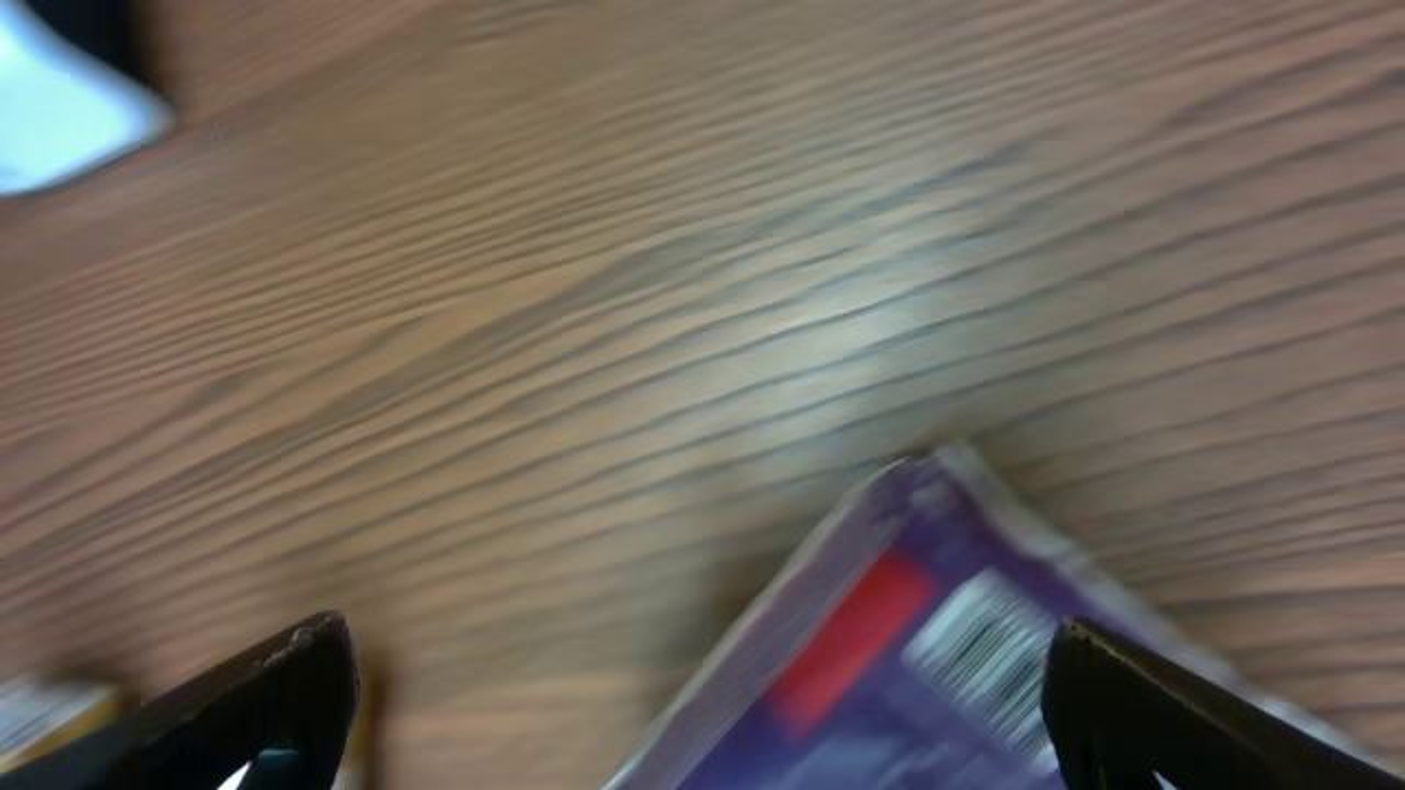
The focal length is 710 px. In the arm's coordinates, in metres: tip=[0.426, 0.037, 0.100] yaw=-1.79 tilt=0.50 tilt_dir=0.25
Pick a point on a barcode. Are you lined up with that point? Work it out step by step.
Barcode: at (978, 648)
Where the gripper would land: (789, 523)
Gap right in the picture ≈ 0.050 m
Gap up in the picture ≈ -0.030 m
Picture right, in the arm's axes = (cos(yaw), sin(yaw)) = (cos(-1.79), sin(-1.79)) = (-0.217, -0.976)
Picture up, in the arm's axes = (-sin(yaw), cos(yaw)) = (0.976, -0.217)
Move = gap right × picture right + gap up × picture up = 0.050 × (-0.217, -0.976) + (-0.030) × (0.976, -0.217) = (-0.040, -0.042) m
Goal = tip + move = (0.426, 0.037) + (-0.040, -0.042) = (0.386, -0.005) m
Length of the move = √((-0.040)² + (-0.042)²) = 0.058 m
Lined up (within 0.02 m)? 0.058 ≥ 0.02, so no
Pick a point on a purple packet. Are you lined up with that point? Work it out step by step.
Purple packet: at (866, 687)
Where the gripper would land: (789, 523)
Gap right in the picture ≈ 0.021 m
Gap up in the picture ≈ -0.043 m
Picture right, in the arm's axes = (cos(yaw), sin(yaw)) = (cos(-1.79), sin(-1.79)) = (-0.217, -0.976)
Picture up, in the arm's axes = (-sin(yaw), cos(yaw)) = (0.976, -0.217)
Move = gap right × picture right + gap up × picture up = 0.021 × (-0.217, -0.976) + (-0.043) × (0.976, -0.217) = (-0.047, -0.011) m
Goal = tip + move = (0.426, 0.037) + (-0.047, -0.011) = (0.379, 0.026) m
Length of the move = √((-0.047)² + (-0.011)²) = 0.048 m
Lined up (within 0.02 m)? 0.048 ≥ 0.02, so no
